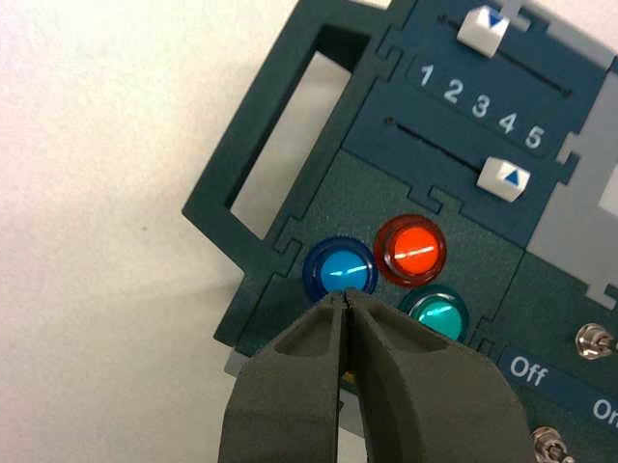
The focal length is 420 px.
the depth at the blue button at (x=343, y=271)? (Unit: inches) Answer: Looks like 6.9 inches.
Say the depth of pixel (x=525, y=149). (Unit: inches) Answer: I'd estimate 7.7 inches.
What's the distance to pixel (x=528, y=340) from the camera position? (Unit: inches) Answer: Around 7.5 inches.
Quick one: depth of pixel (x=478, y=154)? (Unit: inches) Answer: The camera is 7.6 inches from pixel (x=478, y=154).
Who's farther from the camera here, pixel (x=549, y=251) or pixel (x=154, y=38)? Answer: Looks like pixel (x=154, y=38).
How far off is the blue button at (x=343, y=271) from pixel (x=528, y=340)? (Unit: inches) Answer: ~3.8 inches
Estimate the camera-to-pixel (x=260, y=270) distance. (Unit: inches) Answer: 7.1 inches.
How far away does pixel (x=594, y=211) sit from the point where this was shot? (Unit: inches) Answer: Maybe 7.8 inches.
